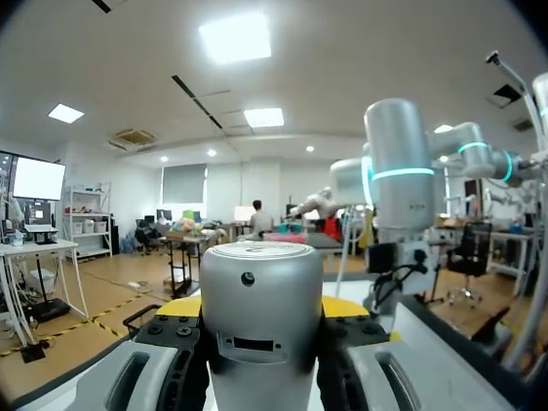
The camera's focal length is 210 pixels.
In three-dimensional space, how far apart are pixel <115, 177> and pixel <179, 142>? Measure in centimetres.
roughly 201.5 cm
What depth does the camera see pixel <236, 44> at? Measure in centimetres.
Estimated at 146.4 cm.
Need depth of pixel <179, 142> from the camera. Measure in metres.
4.095 m.
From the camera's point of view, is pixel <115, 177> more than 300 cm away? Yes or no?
yes
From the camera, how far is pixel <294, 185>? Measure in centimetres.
Looks like 521.1 cm.
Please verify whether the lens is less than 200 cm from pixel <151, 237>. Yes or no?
no
